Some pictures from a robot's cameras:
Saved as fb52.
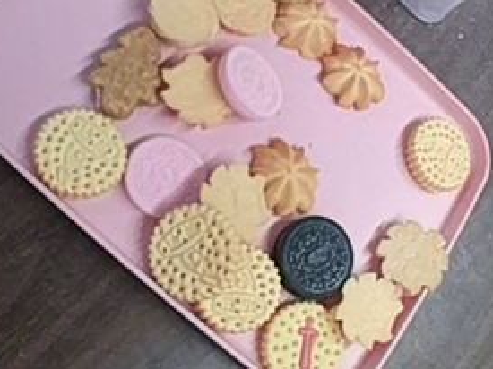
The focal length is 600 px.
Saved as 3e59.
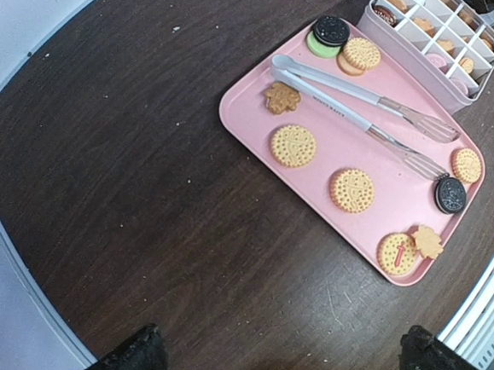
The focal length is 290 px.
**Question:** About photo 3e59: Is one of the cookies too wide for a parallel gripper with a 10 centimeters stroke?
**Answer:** no

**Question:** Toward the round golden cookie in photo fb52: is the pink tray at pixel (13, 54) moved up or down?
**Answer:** down

